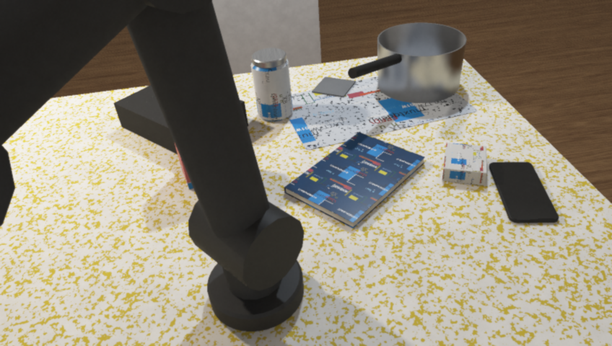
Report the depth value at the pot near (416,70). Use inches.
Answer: approximately 42.4 in
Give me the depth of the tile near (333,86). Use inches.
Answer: approximately 47.6 in
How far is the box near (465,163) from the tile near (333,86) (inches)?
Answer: approximately 17.2 in
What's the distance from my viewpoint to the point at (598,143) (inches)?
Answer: approximately 98.3 in
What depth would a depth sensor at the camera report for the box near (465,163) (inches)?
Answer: approximately 34.9 in
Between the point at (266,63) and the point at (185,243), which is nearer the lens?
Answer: the point at (185,243)
